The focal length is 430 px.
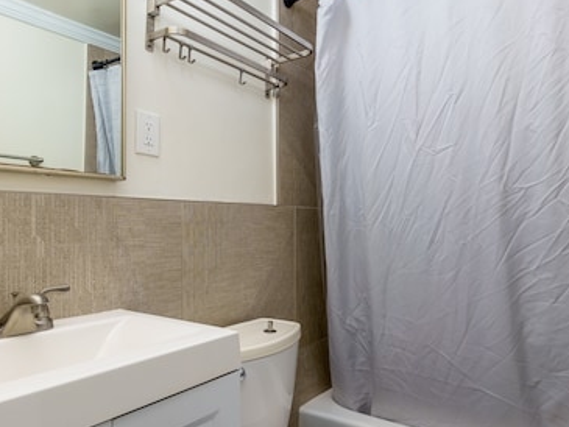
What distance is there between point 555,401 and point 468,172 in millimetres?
718

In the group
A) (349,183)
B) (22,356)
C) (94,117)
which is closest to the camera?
(22,356)

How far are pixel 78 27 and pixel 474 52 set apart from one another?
1111 millimetres

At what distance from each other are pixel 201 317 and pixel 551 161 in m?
1.11

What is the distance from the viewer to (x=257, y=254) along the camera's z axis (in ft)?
4.97

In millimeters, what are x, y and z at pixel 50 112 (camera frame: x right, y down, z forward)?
(-540, -229, 1031)

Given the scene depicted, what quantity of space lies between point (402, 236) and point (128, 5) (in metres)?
1.06

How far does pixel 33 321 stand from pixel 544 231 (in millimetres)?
1311

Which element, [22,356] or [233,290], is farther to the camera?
[233,290]

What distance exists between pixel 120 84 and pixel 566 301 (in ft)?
4.41

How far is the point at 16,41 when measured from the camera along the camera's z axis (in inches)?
39.2

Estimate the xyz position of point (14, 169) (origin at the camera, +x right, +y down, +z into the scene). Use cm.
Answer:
(-57, -9, 93)

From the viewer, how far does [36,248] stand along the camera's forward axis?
3.13 ft

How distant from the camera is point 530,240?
1.25 metres

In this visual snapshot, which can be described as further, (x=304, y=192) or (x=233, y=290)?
(x=304, y=192)

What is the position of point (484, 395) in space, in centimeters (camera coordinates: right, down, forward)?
(63, 57, 132)

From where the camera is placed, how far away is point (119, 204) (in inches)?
43.9

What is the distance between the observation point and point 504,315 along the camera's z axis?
50.5 inches

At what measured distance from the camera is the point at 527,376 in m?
1.25

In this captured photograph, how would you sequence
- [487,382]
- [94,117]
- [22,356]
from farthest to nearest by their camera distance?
[487,382], [94,117], [22,356]

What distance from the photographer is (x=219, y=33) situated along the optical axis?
1.39 metres

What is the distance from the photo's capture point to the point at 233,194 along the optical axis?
146 centimetres

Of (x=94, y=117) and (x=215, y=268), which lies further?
(x=215, y=268)
